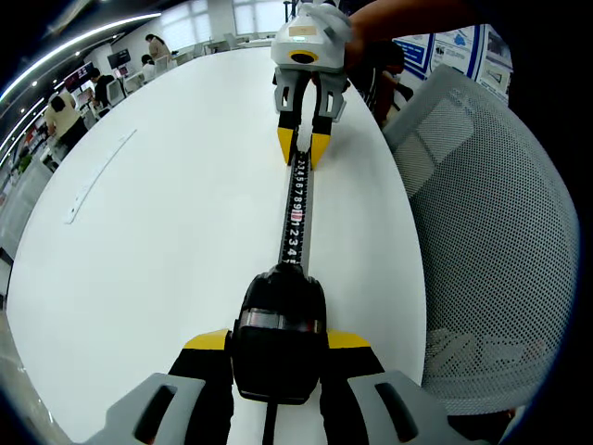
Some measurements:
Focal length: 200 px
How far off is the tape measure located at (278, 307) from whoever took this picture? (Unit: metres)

The depth is 0.086 m.

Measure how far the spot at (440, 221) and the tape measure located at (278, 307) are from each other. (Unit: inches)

About 9.5 in apart.

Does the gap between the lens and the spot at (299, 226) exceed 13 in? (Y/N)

N

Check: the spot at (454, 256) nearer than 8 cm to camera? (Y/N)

N

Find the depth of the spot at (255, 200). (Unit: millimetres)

Close to 221 mm.

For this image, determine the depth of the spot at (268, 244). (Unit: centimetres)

Around 19.4 cm.

